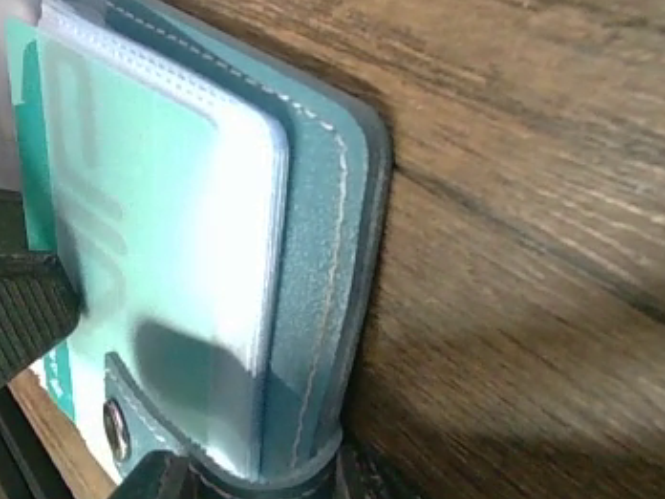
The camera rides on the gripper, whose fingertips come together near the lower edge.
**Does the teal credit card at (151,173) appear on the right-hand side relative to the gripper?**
no

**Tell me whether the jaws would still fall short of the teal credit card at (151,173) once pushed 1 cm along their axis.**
yes

